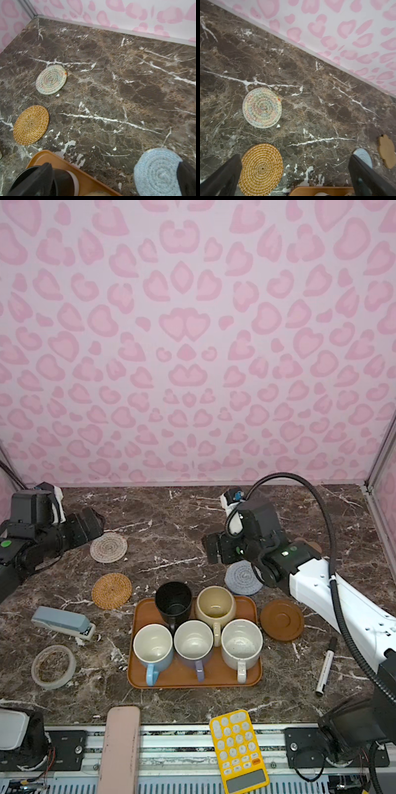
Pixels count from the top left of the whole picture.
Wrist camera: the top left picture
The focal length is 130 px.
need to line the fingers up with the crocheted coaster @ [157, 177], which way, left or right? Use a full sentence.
Aligning the TCP with the crocheted coaster @ [157, 177] requires a shift to the right.
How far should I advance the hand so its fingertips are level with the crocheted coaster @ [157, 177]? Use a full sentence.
The approach depth from the fingertips to the crocheted coaster @ [157, 177] is about 9.9 cm.
